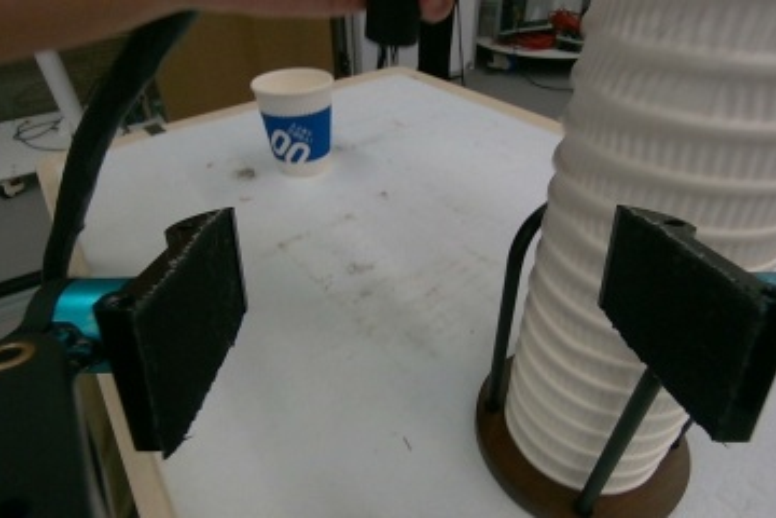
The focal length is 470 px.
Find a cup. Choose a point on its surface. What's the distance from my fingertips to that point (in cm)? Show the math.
Where the fingertips would meet: at (422, 285), depth ≈ 11.2 cm
Cup: at (298, 126), depth ≈ 45.8 cm
Ahead = object depth - fingertip depth = 45.8 - 11.2 = 34.6 cm
Right of the fingertips ≈ -9.4 cm
Down from the fingertips ≈ -13.5 cm
Straight-line distance = sqrt(ahead^2 + right^2 + down^2) = sqrt(34.6^2 + (-9.4)^2 + (-13.5)^2) = 38.3 cm
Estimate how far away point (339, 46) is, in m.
2.156
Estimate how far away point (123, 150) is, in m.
0.571
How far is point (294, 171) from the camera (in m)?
0.493
